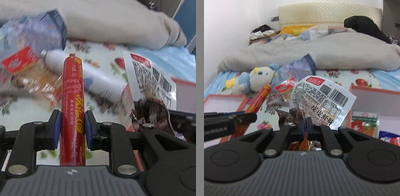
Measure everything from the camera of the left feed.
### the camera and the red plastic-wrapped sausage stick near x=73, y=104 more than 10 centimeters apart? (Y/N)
Y

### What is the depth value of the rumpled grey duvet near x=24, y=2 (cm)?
approx. 54.5 centimeters

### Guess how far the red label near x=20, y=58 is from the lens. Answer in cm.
approx. 41.5 centimeters

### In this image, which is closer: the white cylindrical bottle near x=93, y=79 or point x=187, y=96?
the white cylindrical bottle near x=93, y=79

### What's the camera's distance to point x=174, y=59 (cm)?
approx. 90.6 centimeters

